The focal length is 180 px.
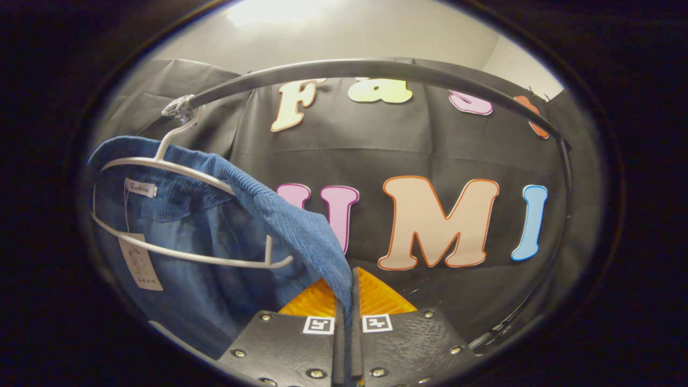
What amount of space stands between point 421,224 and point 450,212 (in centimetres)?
9.4

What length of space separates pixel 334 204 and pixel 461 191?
374mm

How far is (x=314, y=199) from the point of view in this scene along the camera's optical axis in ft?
1.708

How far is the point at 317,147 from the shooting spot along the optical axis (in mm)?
531

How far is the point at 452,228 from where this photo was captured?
393 mm

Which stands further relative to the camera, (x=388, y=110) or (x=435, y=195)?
(x=388, y=110)

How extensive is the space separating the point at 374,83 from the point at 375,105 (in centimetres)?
16.0

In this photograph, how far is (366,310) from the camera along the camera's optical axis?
0.074 metres

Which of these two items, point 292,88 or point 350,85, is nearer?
point 350,85

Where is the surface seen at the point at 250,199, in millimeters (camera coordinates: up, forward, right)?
(-1, 110, -69)

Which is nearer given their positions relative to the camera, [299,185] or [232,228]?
[232,228]

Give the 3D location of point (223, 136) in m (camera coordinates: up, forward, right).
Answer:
(0.324, 0.596, -0.571)

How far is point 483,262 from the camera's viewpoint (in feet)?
1.189

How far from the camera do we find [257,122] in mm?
660

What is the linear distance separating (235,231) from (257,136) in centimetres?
66.4

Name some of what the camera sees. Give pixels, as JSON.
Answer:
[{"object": "rail", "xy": [376, 69]}]

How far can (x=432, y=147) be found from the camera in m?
0.432

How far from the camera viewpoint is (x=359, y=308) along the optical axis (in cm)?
7.6
